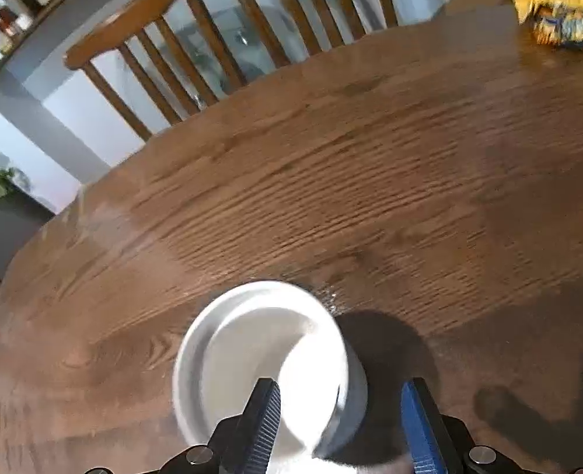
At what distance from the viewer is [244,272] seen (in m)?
0.247

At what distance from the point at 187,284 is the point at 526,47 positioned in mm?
372

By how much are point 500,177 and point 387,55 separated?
18.7 centimetres

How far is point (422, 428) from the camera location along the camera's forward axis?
8.0cm

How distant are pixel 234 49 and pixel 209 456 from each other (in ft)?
3.904

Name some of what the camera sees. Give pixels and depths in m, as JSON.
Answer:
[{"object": "white round bowl", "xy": [252, 356], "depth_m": 0.171}, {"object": "wooden table", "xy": [463, 158], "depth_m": 0.221}]

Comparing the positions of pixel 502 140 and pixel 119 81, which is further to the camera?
pixel 119 81

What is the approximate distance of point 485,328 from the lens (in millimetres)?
162

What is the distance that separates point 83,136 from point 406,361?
4.769ft

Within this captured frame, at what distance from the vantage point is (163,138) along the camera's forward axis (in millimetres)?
406

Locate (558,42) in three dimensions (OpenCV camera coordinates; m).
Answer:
(0.236, -0.200, 0.235)

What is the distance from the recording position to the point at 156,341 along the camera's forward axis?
0.824 ft

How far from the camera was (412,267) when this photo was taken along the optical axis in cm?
19.7

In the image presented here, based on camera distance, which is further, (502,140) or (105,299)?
(105,299)

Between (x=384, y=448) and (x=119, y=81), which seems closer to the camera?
(x=384, y=448)

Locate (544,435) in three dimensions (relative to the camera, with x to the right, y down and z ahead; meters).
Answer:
(0.119, 0.091, 0.120)

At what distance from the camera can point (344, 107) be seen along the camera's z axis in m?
0.295

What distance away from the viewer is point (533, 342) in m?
0.146
